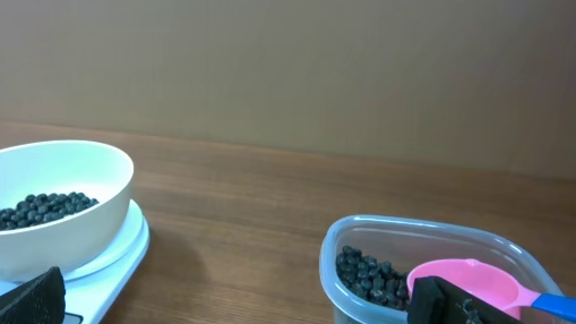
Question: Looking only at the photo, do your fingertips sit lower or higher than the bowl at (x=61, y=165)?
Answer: In the photo, the fingertips appear lower than the bowl at (x=61, y=165).

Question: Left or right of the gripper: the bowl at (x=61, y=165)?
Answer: Hmm, left.

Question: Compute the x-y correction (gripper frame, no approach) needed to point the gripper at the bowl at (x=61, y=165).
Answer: It's 19.8 cm to the left and 10.1 cm down.

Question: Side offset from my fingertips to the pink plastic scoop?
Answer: Should be 18.1 cm to the right.

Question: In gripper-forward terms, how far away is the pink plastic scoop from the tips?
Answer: Approx. 14.6 cm.

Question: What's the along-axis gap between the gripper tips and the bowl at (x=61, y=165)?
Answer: That'd be 28.2 cm.

